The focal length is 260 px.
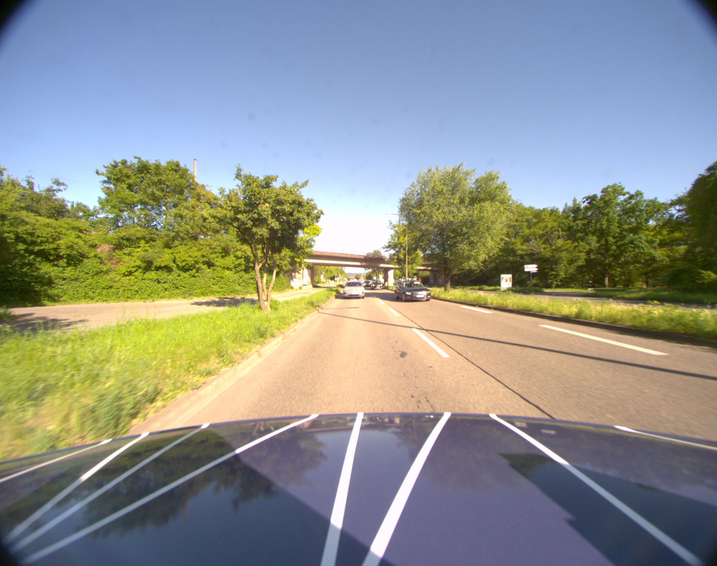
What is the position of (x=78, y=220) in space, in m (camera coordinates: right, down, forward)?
(-17.30, -3.86, 16.11)

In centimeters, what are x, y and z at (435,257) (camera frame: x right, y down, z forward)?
(602, -196, 1993)

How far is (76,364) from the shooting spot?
4.32 metres

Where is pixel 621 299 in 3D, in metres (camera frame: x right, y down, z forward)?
(21.02, 1.33, 20.36)

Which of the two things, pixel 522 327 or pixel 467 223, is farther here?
pixel 467 223

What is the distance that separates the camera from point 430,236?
63.0ft

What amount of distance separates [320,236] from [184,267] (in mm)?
18335

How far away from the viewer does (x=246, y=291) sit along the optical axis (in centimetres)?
2256

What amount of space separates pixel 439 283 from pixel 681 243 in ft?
143

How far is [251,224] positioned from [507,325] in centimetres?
994

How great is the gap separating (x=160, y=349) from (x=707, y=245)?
33.0 meters

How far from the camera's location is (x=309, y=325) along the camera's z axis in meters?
10.1

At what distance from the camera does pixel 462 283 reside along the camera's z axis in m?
63.3

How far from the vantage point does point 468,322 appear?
9.73 metres

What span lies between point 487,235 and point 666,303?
13440 mm

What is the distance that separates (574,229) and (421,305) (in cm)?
3601

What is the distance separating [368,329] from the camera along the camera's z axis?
9009mm

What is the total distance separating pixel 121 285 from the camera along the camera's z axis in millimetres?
16226

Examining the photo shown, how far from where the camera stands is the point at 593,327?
737 centimetres

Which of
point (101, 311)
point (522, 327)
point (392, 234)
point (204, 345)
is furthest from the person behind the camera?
point (392, 234)

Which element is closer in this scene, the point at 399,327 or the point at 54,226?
the point at 399,327

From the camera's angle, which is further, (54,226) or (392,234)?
(392,234)

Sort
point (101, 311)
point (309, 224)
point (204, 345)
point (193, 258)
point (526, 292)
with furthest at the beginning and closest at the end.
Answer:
point (526, 292), point (193, 258), point (101, 311), point (309, 224), point (204, 345)
